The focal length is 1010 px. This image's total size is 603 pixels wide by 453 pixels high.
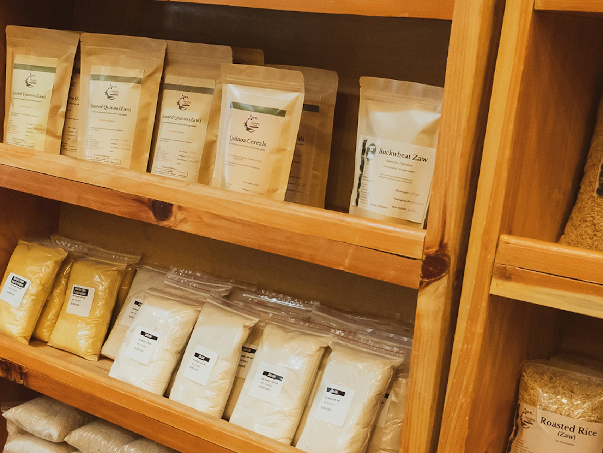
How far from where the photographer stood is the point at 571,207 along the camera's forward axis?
141 centimetres

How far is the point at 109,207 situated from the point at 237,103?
0.87ft

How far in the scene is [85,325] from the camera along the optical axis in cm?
180

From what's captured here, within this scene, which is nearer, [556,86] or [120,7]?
[556,86]

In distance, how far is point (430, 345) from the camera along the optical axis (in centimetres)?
131

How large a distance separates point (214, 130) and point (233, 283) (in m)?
0.29

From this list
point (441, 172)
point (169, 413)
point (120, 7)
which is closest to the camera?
point (441, 172)

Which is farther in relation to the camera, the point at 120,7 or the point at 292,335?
the point at 120,7

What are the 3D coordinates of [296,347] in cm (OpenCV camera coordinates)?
(-1, 18, 155)

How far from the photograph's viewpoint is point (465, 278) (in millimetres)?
1292

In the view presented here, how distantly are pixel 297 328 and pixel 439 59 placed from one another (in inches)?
18.3

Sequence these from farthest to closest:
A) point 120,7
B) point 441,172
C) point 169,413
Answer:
1. point 120,7
2. point 169,413
3. point 441,172

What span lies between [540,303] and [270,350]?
47 centimetres

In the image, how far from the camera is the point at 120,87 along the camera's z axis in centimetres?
167

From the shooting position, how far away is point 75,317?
1809 mm

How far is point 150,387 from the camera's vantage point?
1.63 metres

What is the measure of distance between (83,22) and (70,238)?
0.44 m

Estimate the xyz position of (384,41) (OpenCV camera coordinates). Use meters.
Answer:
(0.13, -0.29, 1.65)

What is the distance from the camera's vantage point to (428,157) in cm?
140

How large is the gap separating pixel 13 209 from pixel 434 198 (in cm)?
97

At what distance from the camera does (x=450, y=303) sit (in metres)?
1.31

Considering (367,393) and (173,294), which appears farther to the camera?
(173,294)

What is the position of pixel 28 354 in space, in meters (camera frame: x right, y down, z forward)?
(-0.48, 0.23, 1.75)
